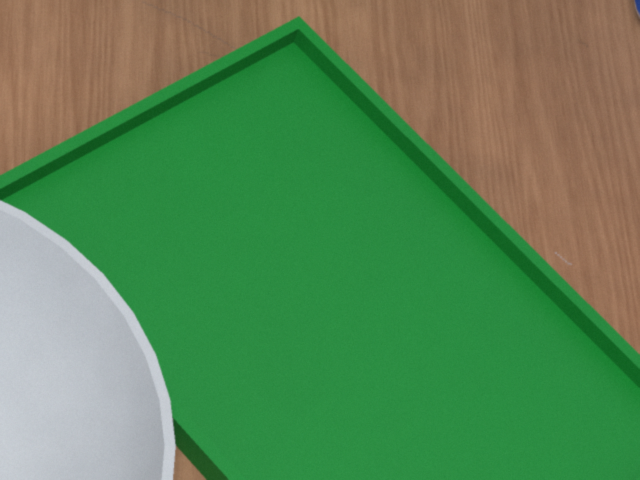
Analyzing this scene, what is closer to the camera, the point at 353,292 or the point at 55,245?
the point at 55,245

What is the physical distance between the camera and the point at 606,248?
735 millimetres

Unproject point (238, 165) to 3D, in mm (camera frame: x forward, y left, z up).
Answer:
(714, 26, 24)

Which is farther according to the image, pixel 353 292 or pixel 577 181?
pixel 577 181

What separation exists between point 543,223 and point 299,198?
3.34 inches

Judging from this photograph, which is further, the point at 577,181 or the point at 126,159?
the point at 577,181

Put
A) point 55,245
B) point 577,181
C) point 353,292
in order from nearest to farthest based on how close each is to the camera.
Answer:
point 55,245, point 353,292, point 577,181

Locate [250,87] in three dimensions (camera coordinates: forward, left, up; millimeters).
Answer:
(735, 23, 51)

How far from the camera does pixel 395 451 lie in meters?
0.663

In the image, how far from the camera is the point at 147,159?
0.706 meters

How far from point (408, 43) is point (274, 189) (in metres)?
0.090

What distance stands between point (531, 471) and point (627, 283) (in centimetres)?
8.9

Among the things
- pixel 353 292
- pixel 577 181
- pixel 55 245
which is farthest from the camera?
pixel 577 181

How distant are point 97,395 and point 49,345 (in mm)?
22

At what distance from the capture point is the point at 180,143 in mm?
713

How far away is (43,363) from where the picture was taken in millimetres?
630

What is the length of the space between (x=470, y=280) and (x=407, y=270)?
21 millimetres

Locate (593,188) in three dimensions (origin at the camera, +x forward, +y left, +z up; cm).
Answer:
(75.0, -9.3, 1.8)

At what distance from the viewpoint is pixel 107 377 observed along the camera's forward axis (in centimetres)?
61.9

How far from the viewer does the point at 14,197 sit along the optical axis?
68.4cm

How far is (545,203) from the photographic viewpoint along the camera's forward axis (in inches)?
29.14

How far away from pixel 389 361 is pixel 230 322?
0.051 m

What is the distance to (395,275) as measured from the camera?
703 mm
